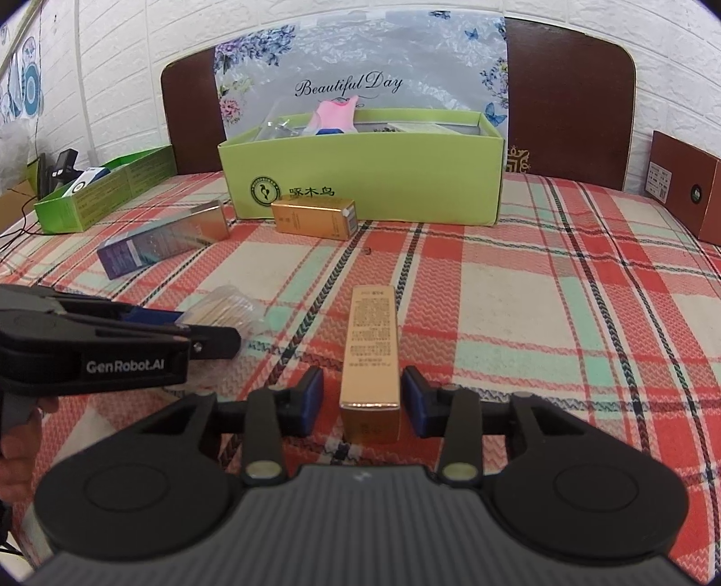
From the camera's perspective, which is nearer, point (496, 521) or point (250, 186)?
point (496, 521)

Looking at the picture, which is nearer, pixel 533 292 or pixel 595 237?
pixel 533 292

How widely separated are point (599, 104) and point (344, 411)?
0.52 m

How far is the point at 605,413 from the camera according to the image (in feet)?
0.43

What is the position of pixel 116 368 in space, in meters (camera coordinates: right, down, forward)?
(-0.085, 0.027, 0.091)

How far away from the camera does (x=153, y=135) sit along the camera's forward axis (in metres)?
0.59

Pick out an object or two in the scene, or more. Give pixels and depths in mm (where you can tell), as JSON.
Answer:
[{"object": "slim gold carton", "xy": [372, 343], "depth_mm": 135}, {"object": "toothpick bag", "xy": [225, 309]}, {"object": "green tray", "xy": [104, 189], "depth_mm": 433}]

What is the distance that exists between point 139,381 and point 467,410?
0.362 ft

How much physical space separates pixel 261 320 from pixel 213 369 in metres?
0.05

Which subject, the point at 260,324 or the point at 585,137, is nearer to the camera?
the point at 260,324

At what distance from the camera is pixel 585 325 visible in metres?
0.18

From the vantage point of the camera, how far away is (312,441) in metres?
0.14

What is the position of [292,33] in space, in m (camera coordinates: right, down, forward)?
(-0.106, -0.398, 0.396)

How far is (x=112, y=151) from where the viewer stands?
641mm

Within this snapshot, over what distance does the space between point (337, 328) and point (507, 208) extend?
240 mm

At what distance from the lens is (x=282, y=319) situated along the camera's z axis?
0.682ft

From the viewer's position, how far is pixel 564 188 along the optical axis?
0.36 meters

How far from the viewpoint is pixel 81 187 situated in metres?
0.42
